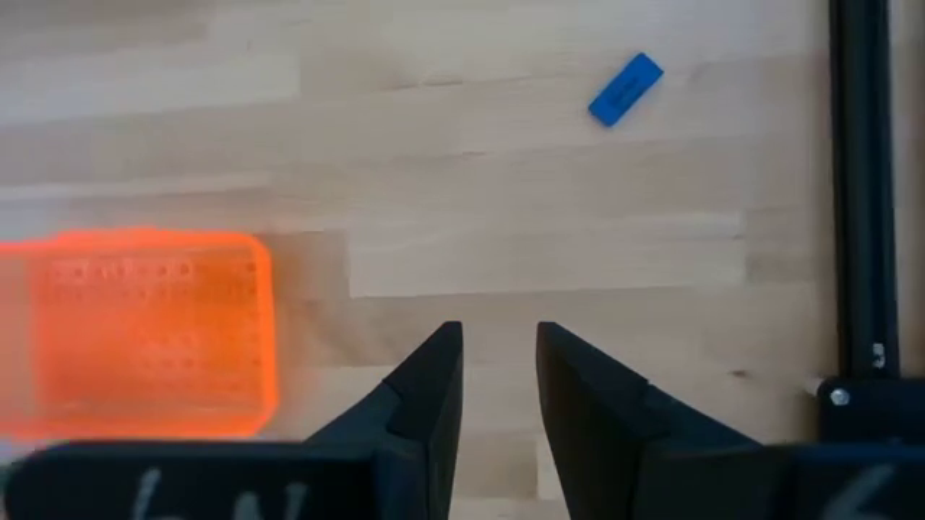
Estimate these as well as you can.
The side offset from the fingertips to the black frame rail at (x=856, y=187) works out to 22.2 centimeters right.
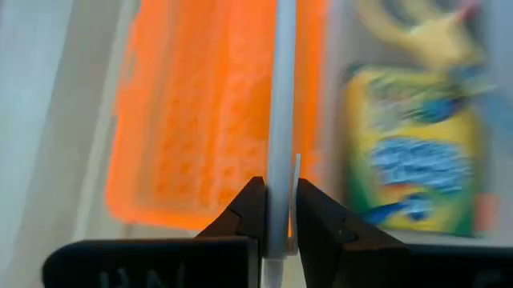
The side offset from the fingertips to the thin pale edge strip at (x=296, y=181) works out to 0.4 centimeters right.
